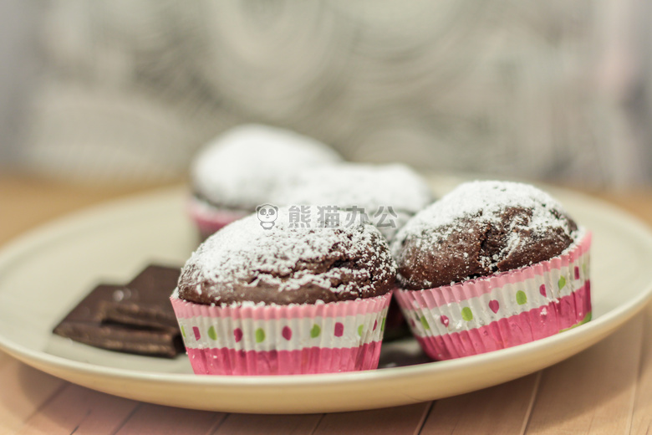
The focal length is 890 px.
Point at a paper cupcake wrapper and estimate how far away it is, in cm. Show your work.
Pixel: (282, 336)
Opposite edges: (184, 340), (381, 335)
Apparent size = sqrt((381 - 184)^2 + (340 - 335)^2) = 197 px
Physical size ≈ 6.1 cm
Distance from the camera = focal length * physical size / apparent size = 890 * 6.1 / 197 = 27.6 cm
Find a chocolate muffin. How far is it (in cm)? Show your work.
Pixel: (285, 296)
Opposite edges: (175, 311), (394, 279)
Apparent size = sqrt((394 - 175)^2 + (311 - 279)^2) = 221 px
Physical size ≈ 6.8 cm
Distance from the camera = focal length * physical size / apparent size = 890 * 6.8 / 221 = 27.4 cm
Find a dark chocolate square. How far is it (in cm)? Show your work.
Pixel: (129, 315)
Opposite edges: (54, 329), (171, 309)
Apparent size = sqrt((171 - 54)^2 + (329 - 309)^2) = 119 px
Physical size ≈ 4.4 cm
Distance from the camera = focal length * physical size / apparent size = 890 * 4.4 / 119 = 32.9 cm
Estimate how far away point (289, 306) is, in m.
0.27
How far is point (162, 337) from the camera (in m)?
0.32
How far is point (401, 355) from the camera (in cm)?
31.7
